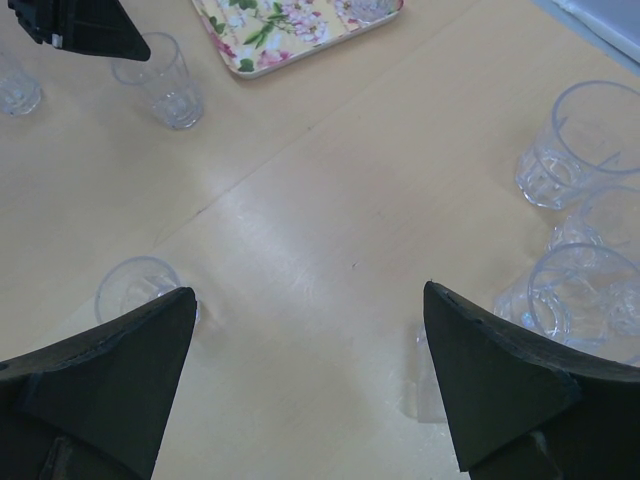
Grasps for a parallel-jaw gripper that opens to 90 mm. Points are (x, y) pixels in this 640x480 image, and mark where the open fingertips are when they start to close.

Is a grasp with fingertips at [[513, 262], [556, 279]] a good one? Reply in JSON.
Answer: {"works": true}

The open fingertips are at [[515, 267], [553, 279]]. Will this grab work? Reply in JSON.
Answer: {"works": true}

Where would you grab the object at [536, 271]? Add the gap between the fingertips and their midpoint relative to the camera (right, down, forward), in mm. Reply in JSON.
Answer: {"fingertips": [[517, 267], [548, 280]], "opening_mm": 28, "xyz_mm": [186, 28, 347]}

